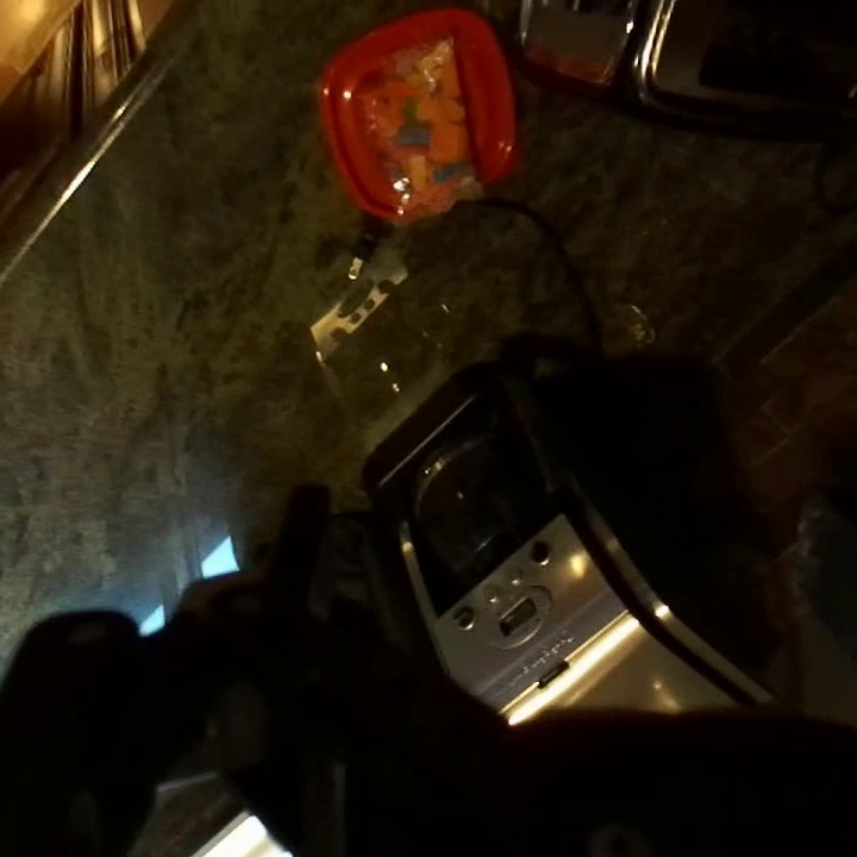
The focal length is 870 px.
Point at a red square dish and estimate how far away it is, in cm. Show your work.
Location: (342, 132)
Edges: (330, 151), (510, 79)
Span in pixels = √((510 − 330)² + (151 − 79)²) = 194 px
Real span ≈ 16.2 cm
Distance from the camera = focal length × real span / span in pixels = 870 × 16.2 / 194 = 72.6 cm
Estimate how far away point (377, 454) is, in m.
0.936
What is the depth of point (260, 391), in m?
0.862
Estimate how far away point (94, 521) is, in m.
0.897
